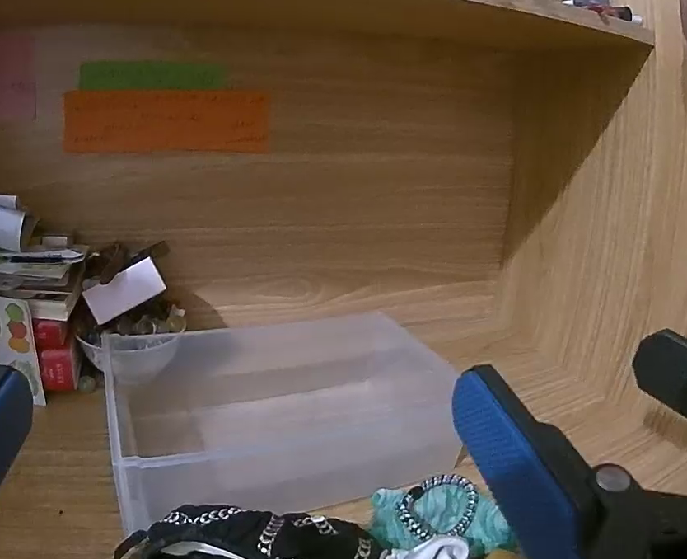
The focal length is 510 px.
Depth of the spot at pixel (x=277, y=280) minus depth of the spot at pixel (x=320, y=363)? Round it.
3 inches
Distance from camera: which is greater, the spot at pixel (x=280, y=467) or the spot at pixel (x=86, y=114)?
the spot at pixel (x=86, y=114)
Range to the spot at pixel (x=483, y=336)? Round it.
24 inches
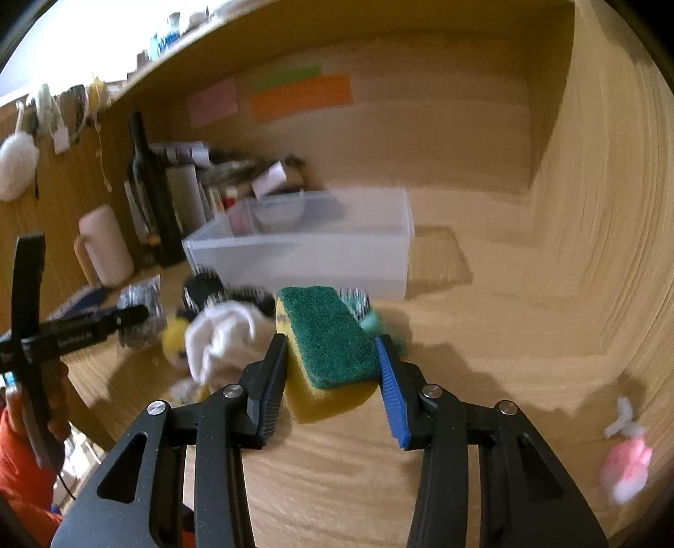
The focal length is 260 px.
Distance from camera: which is greater, the spot at pixel (x=322, y=69) or the spot at pixel (x=411, y=274)?
the spot at pixel (x=322, y=69)
Range to the spot at pixel (x=541, y=298)? Round it.
9 inches
